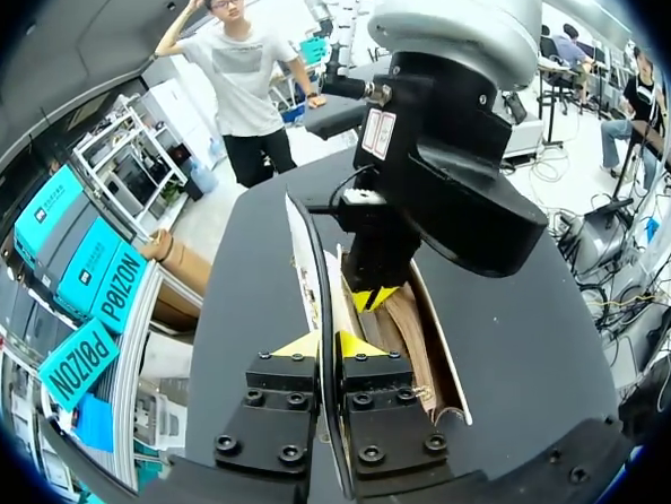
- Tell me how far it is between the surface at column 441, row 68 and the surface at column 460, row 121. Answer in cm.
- 2.7 cm
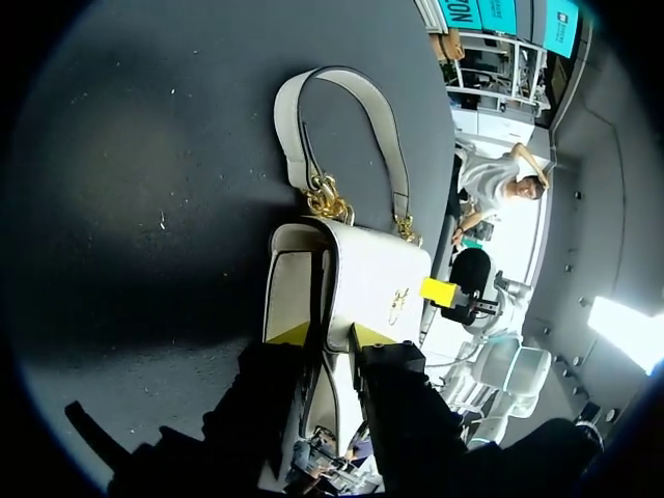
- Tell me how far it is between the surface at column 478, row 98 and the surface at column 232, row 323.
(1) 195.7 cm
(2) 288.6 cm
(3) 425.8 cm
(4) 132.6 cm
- (3)
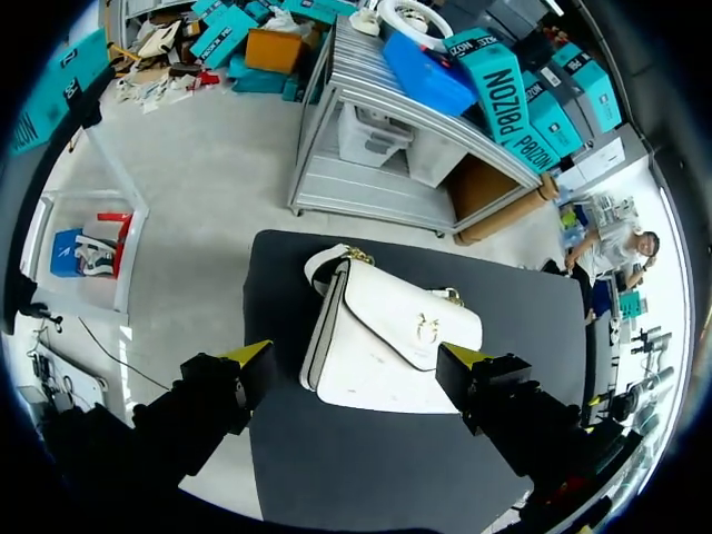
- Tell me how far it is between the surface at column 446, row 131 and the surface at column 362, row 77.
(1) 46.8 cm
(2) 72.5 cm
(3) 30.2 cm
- (3)
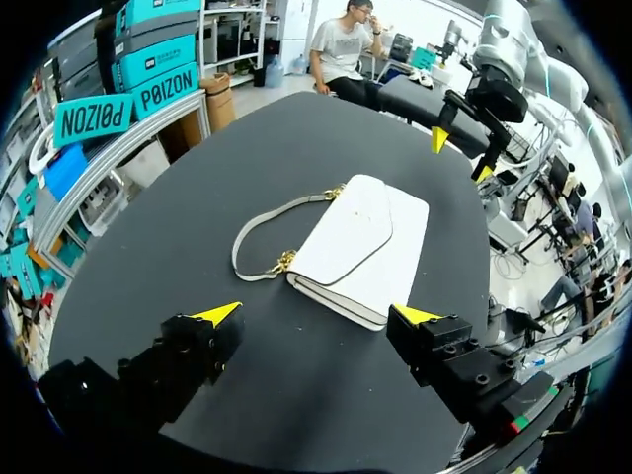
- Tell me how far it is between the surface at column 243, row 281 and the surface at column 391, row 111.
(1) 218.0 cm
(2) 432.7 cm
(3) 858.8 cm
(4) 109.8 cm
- (4)
